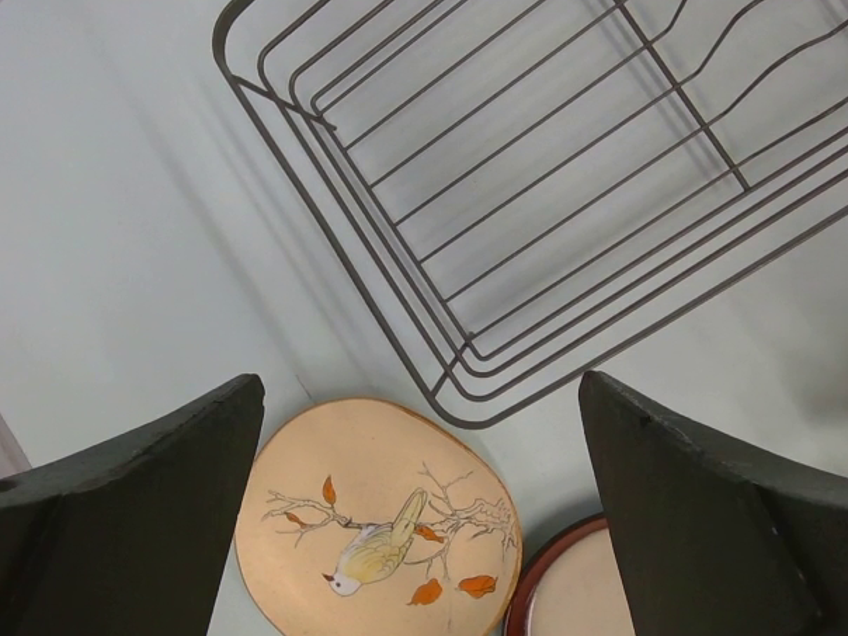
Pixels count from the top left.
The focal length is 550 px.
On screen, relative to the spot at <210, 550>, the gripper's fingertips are higher.
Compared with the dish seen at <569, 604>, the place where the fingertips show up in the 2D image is higher.
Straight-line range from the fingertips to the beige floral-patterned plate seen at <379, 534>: 28.4 cm.
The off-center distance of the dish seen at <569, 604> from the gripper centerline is 10.1 cm to the right.
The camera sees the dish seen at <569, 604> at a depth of 37.6 cm.
